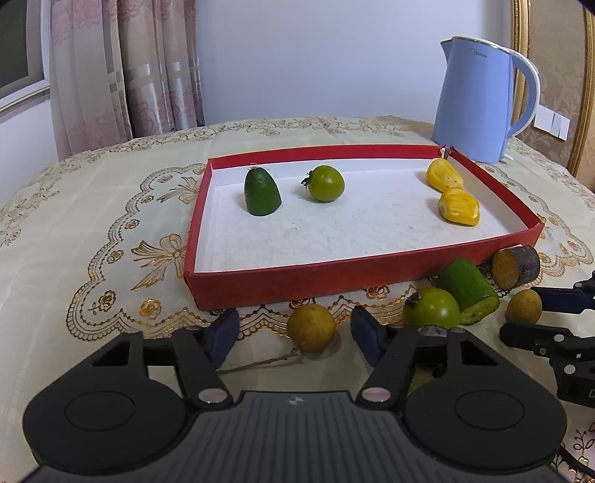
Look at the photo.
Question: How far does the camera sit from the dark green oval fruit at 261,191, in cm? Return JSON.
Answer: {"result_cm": 24.3}

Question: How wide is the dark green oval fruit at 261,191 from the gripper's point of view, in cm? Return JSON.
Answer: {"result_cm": 3.0}

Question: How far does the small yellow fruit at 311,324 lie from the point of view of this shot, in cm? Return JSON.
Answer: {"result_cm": 14.3}

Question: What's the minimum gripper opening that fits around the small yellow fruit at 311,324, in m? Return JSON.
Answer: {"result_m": 0.027}

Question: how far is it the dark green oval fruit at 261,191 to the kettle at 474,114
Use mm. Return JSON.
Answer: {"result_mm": 413}

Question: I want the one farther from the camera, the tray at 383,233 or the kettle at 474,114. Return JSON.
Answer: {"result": "kettle"}

